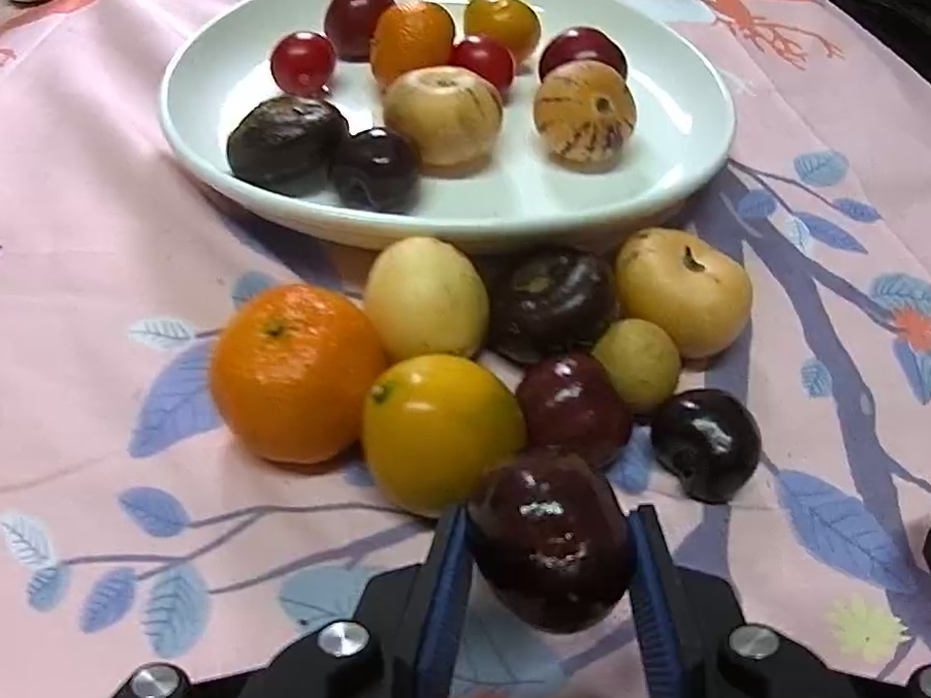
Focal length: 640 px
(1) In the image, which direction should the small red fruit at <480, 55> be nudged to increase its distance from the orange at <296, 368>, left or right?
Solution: right
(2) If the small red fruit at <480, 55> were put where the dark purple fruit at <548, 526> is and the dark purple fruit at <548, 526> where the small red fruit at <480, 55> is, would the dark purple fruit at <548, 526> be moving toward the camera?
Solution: no
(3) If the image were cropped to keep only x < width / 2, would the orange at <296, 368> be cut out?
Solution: no
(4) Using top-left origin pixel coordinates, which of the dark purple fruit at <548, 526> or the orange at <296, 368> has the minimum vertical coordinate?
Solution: the orange
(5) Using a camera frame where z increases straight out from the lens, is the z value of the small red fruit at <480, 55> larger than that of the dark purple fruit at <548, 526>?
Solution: yes
